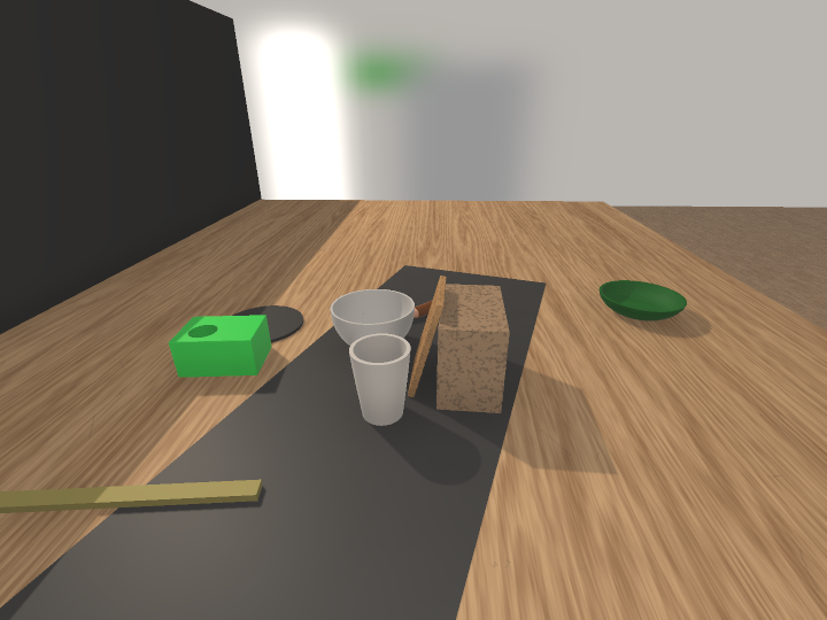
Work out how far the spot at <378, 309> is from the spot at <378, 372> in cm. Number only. 17.7
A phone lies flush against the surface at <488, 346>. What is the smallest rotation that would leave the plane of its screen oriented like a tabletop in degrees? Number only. 90
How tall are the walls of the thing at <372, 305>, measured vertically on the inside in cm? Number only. 4.4
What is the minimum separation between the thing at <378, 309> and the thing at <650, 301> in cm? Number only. 24.1
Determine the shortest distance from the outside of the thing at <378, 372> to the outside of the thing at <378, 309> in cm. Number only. 4.7
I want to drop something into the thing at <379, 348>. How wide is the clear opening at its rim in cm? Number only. 4.2
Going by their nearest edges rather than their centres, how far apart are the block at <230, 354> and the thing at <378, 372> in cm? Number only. 11.5
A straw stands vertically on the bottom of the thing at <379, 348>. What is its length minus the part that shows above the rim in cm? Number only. 5.7
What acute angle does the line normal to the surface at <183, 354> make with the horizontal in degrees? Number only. 0
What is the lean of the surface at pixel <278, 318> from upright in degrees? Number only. 90
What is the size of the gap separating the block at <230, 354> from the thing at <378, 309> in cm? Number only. 6.8
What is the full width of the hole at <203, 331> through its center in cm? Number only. 2.7
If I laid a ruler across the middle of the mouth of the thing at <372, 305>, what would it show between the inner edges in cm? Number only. 8.3
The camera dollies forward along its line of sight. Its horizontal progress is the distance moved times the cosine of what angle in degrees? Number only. 26
